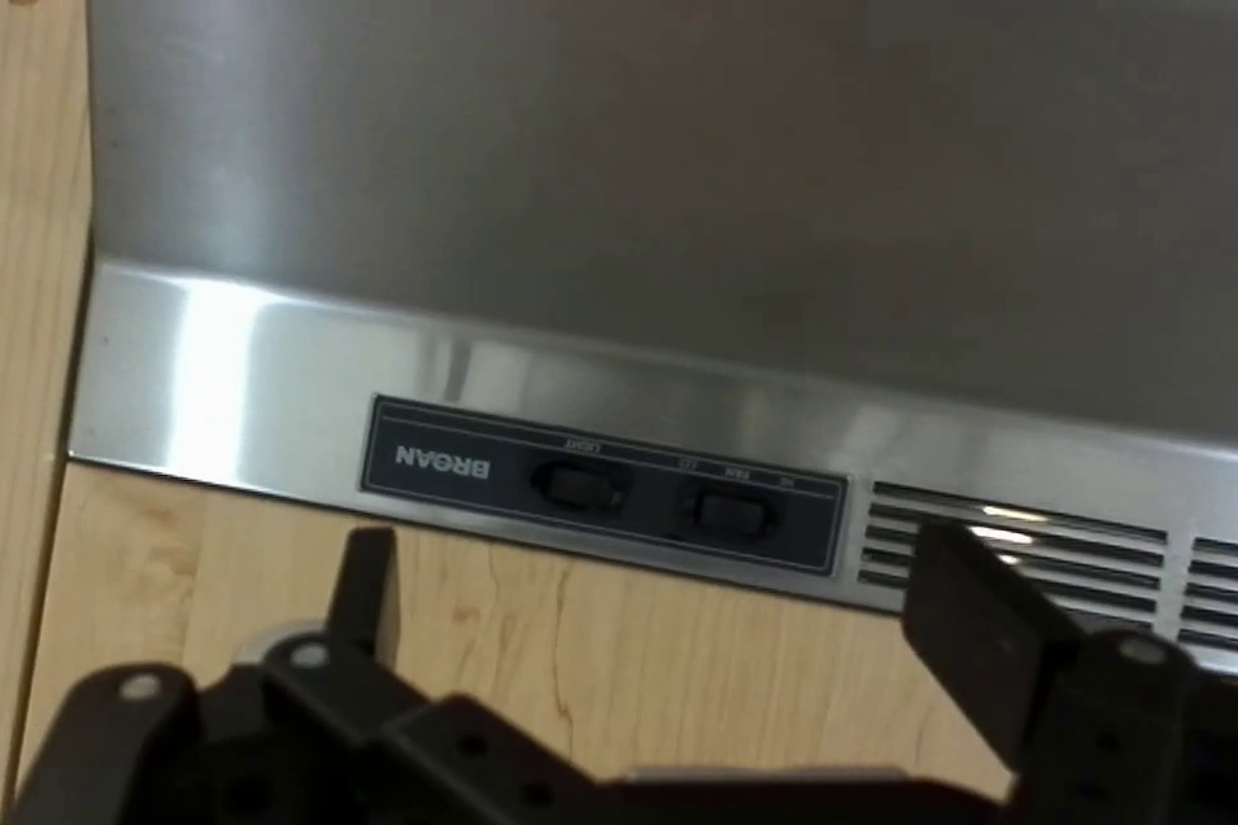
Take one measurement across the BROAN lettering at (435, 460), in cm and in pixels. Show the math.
Real span ≈ 2.9 cm
Endpoints: (396, 454), (488, 470)
Apparent span = √((488 - 396)² + (470 - 454)²) = 93 px
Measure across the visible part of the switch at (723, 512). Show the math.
Real span ≈ 2.1 cm
Endpoints: (694, 508), (766, 520)
Apparent span = √((766 - 694)² + (520 - 508)²) = 73 px
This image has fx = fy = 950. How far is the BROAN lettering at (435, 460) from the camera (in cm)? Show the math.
Depth = focal length · real span / apparent span = 950 · 2.9 / 93 = 29.6 cm
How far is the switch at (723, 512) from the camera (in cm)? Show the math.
Depth = focal length · real span / apparent span = 950 · 2.1 / 73 = 27.3 cm
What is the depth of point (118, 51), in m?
0.205
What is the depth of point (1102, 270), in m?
0.209
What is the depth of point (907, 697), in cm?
28.0
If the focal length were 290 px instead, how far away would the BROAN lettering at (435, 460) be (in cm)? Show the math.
Depth = focal length · real span / apparent span = 290 · 2.9 / 93 = 9.0 cm
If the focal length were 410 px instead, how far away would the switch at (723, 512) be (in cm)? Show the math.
Depth = focal length · real span / apparent span = 410 · 2.1 / 73 = 11.8 cm
